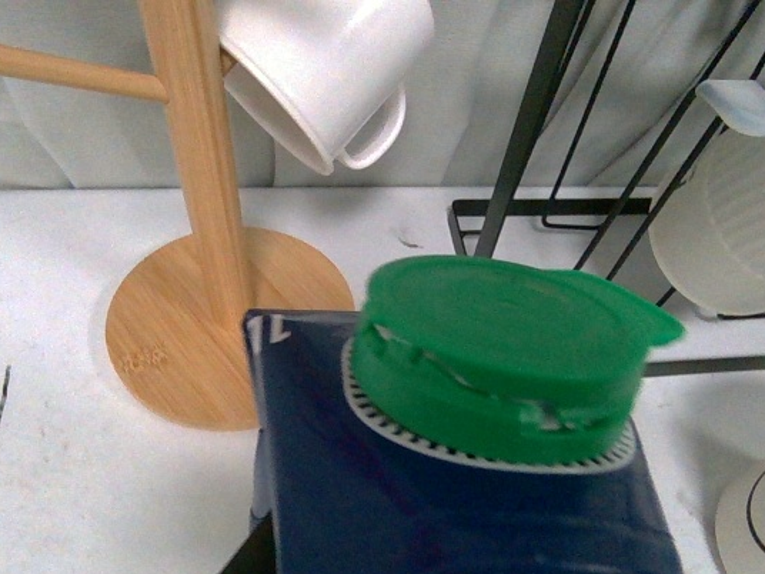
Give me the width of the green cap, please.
It measures about 3.6 cm.
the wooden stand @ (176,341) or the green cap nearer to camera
The green cap is nearer.
